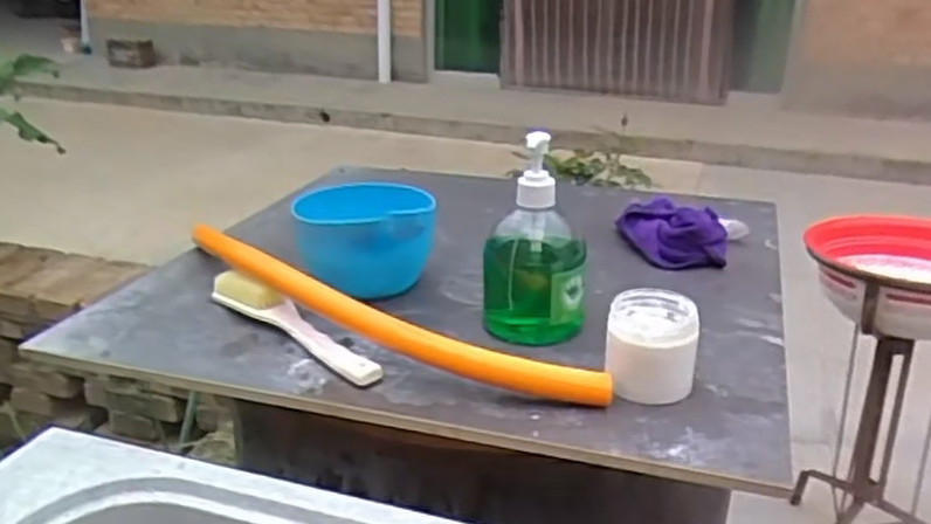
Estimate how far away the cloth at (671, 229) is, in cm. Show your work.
Edge pixels: (618, 232), (727, 232)
Physical size across the line of sight ~ 11.6 cm
Size in the image = 727 - 618 = 109 px
Focal length ~ 820 px
Distance = focal length * physical size / size in the image = 820 * 11.6 / 109 = 87.3 cm
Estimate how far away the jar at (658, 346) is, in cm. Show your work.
Edge pixels: (652, 288), (652, 404)
Physical size across the line of sight ~ 8.6 cm
Size in the image = 404 - 288 = 116 px
Distance = focal length * physical size / size in the image = 820 * 8.6 / 116 = 60.8 cm
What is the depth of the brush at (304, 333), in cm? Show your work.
Edge pixels: (214, 277), (381, 379)
Physical size across the line of sight ~ 16.4 cm
Size in the image = sqrt((381 - 214)**2 + (379 - 277)**2) = 196 px
Distance = focal length * physical size / size in the image = 820 * 16.4 / 196 = 68.6 cm
